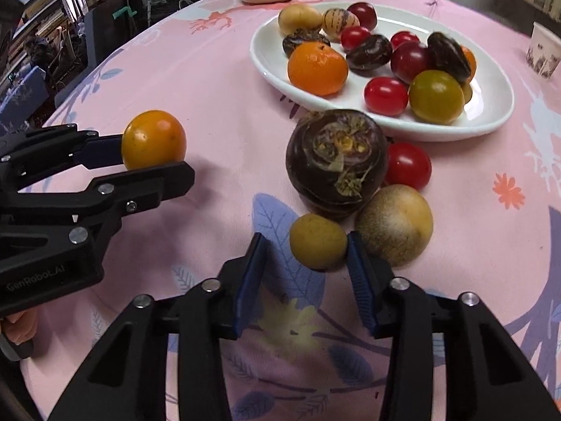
Input: At a constant speed, which of the dark passion fruit at (336, 159) or the red tomato at (384, 93) would the camera reach sooner if heading straight for it?
Output: the dark passion fruit
Input: If each object's y is its pixel distance from the top edge of the image, which is nearer zero, the red tomato at (384, 93) or the dark passion fruit at (336, 159)?
Output: the red tomato
Input: If objects were handed over in order from the top of the image to the bottom, which of the red tomato at (384, 93) or the dark passion fruit at (336, 159) would be handed over last?
Output: the dark passion fruit
